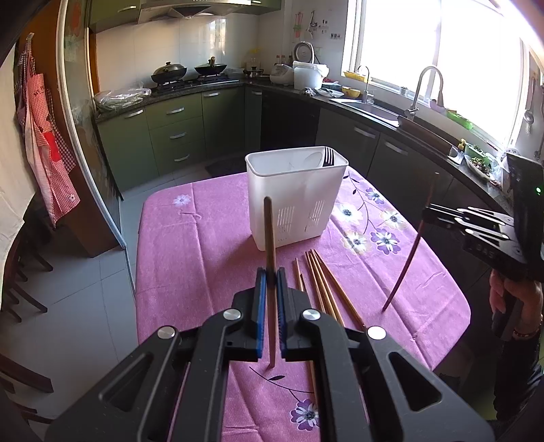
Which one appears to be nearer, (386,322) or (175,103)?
(386,322)

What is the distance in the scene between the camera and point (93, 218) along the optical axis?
93.1cm

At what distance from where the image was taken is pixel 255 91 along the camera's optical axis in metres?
1.449

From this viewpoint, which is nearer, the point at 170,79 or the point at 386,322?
the point at 386,322

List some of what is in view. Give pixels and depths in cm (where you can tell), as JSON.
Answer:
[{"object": "tiled floor", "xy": [85, 306]}, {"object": "brown chopstick", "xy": [269, 231]}, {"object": "sink", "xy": [374, 109], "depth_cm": 112.2}, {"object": "pink floral tablecloth", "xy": [190, 258], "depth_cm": 34.3}, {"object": "white utensil holder", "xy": [295, 197], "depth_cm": 29.2}]

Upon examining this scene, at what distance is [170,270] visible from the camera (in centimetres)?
32.3

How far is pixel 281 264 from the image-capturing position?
0.345 metres

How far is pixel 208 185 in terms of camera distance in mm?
498

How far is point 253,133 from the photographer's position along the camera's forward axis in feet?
5.777

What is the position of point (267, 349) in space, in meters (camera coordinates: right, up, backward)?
(-0.003, -0.169, -0.243)

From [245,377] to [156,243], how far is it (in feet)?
0.933

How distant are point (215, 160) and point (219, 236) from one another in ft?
5.641

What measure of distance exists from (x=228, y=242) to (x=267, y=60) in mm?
2218

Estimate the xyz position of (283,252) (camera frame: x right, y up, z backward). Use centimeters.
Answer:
(2.4, -5.2, -36.3)

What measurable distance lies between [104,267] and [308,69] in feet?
6.260

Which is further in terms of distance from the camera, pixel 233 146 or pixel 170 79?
pixel 233 146

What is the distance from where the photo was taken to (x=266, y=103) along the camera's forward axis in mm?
1427

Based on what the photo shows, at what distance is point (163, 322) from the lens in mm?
256
